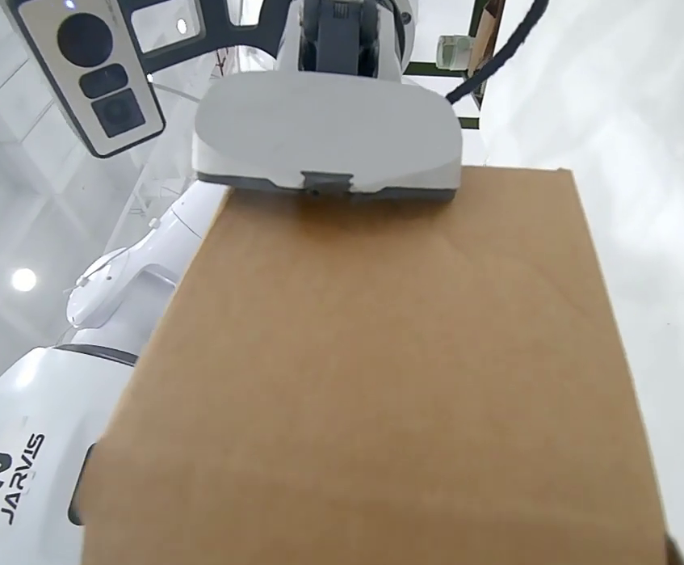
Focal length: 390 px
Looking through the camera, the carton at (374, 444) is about 5.4 cm away.
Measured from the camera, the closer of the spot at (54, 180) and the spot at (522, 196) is the spot at (522, 196).
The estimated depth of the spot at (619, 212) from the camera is 26.1 cm.
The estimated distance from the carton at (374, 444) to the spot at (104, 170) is 536.4 cm.
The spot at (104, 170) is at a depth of 453.7 cm.
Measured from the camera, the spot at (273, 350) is 6.4 cm away.
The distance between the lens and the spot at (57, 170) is 402.4 cm.
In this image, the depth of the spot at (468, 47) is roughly 79.5 cm.
